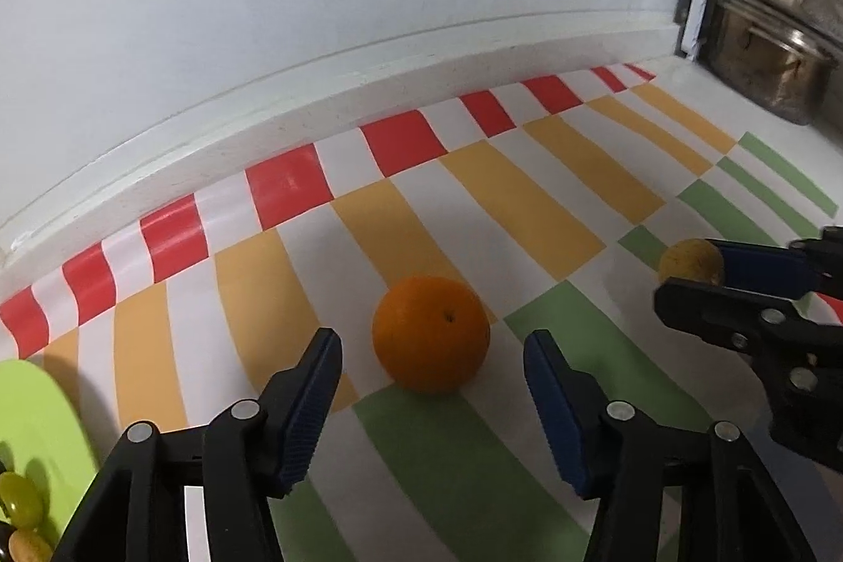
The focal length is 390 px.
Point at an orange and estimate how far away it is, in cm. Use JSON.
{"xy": [431, 326], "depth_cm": 11.8}
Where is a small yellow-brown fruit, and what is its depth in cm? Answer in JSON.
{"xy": [695, 260], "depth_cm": 11.2}
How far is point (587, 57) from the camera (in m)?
0.306
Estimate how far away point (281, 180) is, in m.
0.206
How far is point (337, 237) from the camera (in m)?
0.188
